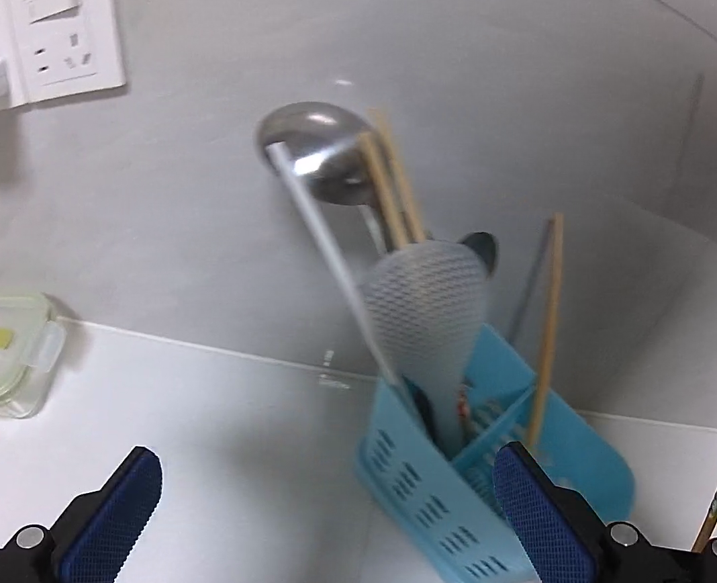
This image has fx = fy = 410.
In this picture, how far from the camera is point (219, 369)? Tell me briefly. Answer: Seen from the camera, point (219, 369) lies at a depth of 14 inches.
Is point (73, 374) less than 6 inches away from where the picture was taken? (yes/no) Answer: No
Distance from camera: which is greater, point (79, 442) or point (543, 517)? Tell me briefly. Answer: Comparing point (79, 442) with point (543, 517), the object at greater depth is point (79, 442).
